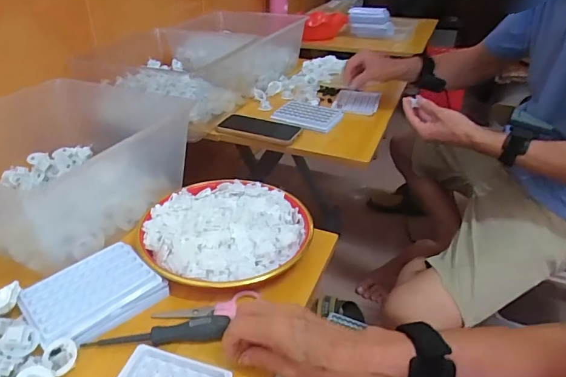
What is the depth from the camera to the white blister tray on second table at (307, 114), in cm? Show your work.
Edge pixels: (276, 109), (338, 123)
Actual span across the view ≈ 13.6 cm
Span in the image = √((338 − 276)² + (123 − 109)²) = 64 px
Focal length ≈ 420 px
Distance = focal length × actual span / span in the image = 420 × 13.6 / 64 = 89.2 cm
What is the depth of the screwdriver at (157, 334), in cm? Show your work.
Edge pixels: (81, 347), (230, 321)
Actual span across the view ≈ 14.9 cm
Span in the image = √((230 − 81)² + (347 − 321)²) = 151 px
Distance = focal length × actual span / span in the image = 420 × 14.9 / 151 = 41.4 cm
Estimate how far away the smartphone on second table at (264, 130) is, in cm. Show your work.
Edge pixels: (222, 121), (297, 136)
Actual span across the view ≈ 15.7 cm
Span in the image = √((297 − 222)² + (136 − 121)²) = 76 px
Distance = focal length × actual span / span in the image = 420 × 15.7 / 76 = 86.8 cm
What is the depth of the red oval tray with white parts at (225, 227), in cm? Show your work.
Edge pixels: (139, 236), (311, 227)
Actual span across the view ≈ 22.2 cm
Span in the image = √((311 − 139)² + (236 − 227)²) = 172 px
Distance = focal length × actual span / span in the image = 420 × 22.2 / 172 = 54.2 cm
